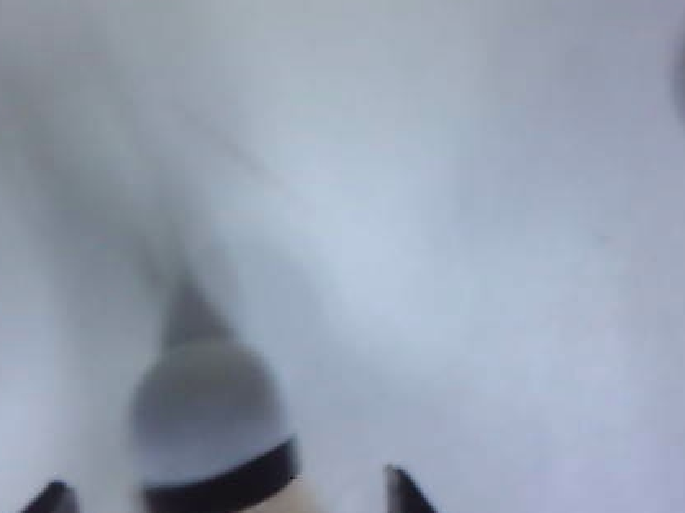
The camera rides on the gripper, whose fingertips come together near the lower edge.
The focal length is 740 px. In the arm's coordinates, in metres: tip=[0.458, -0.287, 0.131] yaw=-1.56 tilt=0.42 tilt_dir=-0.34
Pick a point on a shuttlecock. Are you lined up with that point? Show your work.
Shuttlecock: pixel (251, 507)
Where the gripper would land: (222, 421)
Gap right in the picture ≈ 0.005 m
Gap up in the picture ≈ -0.013 m
Picture right, in the arm's axes = (cos(yaw), sin(yaw)) = (cos(-1.56), sin(-1.56)) = (0.011, -1.000)
Picture up, in the arm's axes = (-sin(yaw), cos(yaw)) = (1.000, 0.011)
Move = gap right * picture right + gap up * picture up = 0.005 * (0.011, -1.000) + (-0.013) * (1.000, 0.011) = (-0.013, -0.005) m
New position = tip + move = (0.458, -0.287) + (-0.013, -0.005) = (0.445, -0.292) m
Length of the move = sqrt((-0.013)^2 + (-0.005)^2) = 0.014 m
Lined up (within 0.02 m)? 0.014 < 0.02, so yes
